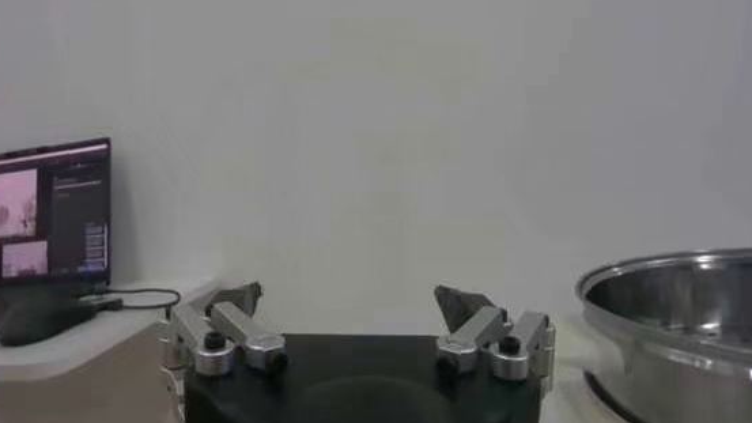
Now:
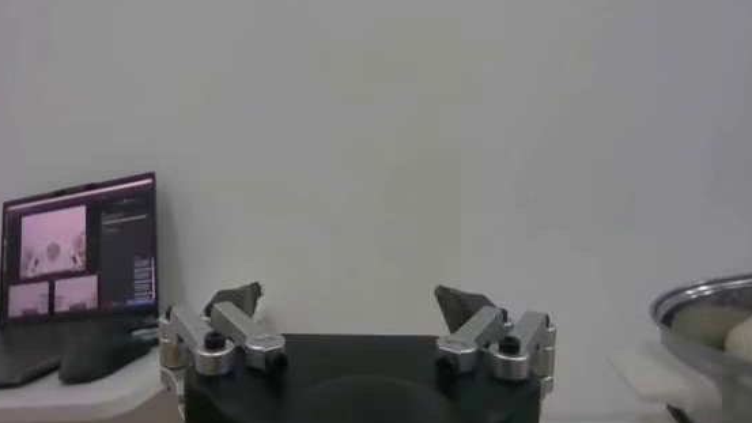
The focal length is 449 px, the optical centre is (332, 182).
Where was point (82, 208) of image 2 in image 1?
[33, 172]
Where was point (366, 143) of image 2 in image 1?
[326, 118]
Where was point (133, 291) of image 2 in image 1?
[85, 258]
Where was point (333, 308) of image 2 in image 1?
[287, 280]
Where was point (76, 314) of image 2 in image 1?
[24, 280]
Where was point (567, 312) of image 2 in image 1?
[511, 289]
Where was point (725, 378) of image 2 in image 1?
[632, 345]
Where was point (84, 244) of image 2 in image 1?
[35, 208]
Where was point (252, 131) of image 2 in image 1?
[212, 100]
